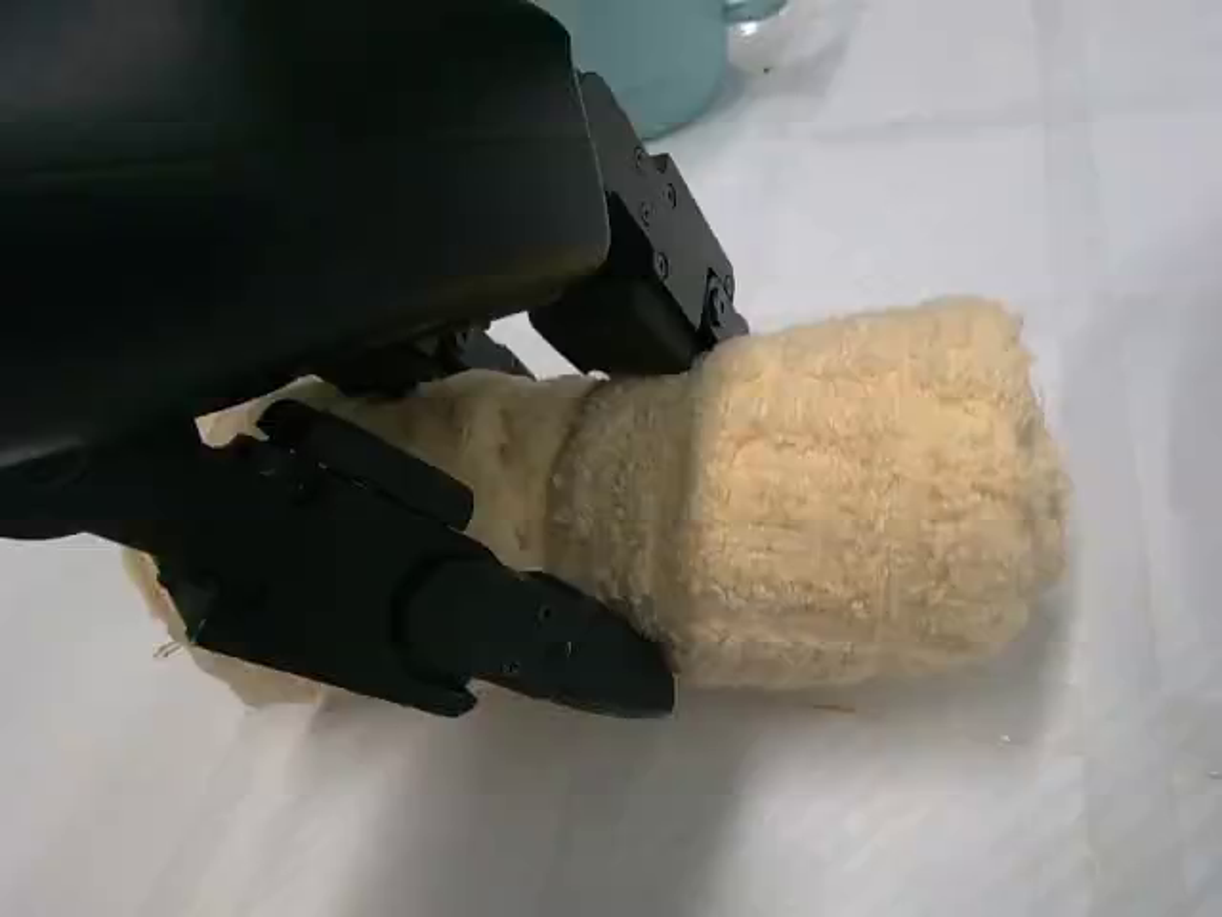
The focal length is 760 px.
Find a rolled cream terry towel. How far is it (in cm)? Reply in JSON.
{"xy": [841, 497], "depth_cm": 11.4}
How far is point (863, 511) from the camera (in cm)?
11.3
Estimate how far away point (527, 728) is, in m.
0.162
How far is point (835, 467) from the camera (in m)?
0.115
